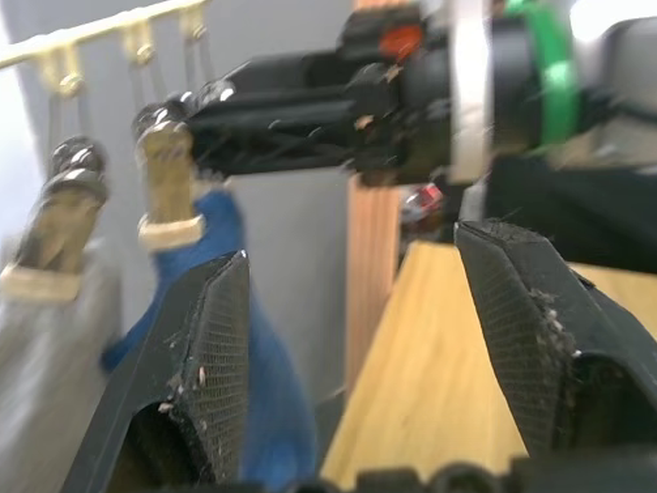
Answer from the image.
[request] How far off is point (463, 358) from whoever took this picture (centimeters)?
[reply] 47.6 cm
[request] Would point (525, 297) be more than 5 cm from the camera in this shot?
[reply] Yep
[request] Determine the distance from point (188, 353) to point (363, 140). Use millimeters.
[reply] 118 mm
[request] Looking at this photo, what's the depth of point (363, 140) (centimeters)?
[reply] 17.1 cm
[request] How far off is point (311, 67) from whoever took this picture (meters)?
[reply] 0.182 m
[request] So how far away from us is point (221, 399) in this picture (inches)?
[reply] 3.0 in
